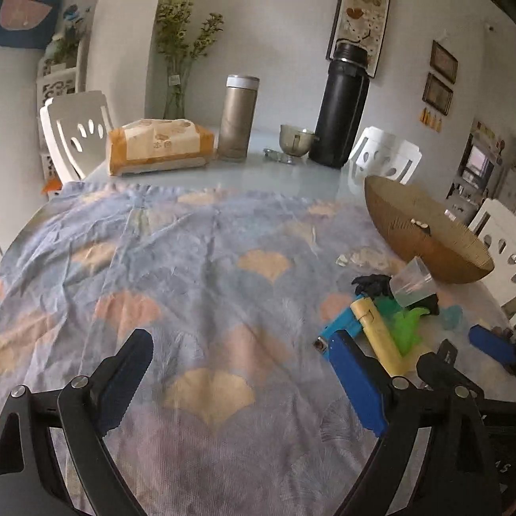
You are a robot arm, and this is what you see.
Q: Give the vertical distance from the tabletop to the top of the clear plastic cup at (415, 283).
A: 6.5 cm
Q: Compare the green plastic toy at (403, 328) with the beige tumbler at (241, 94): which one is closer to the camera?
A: the green plastic toy
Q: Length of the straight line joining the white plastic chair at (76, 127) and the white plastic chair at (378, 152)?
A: 103.7 cm
